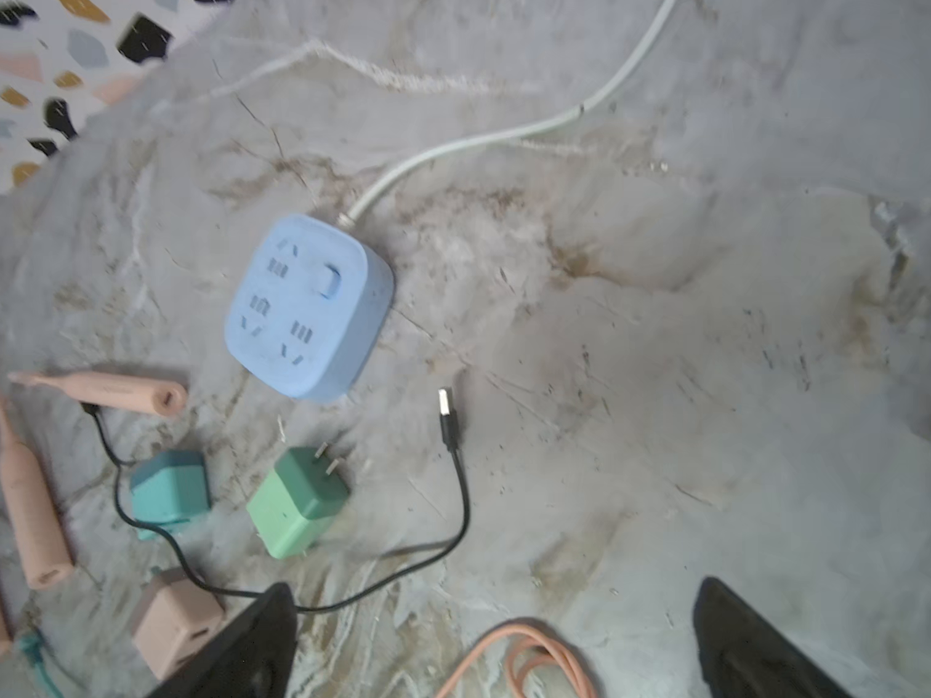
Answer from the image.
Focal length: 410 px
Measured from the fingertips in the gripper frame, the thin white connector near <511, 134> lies 0.7cm right, 9.4cm up and 21.9cm forward.
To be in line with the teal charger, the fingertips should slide 21.4cm left.
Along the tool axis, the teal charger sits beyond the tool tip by 14.3cm.
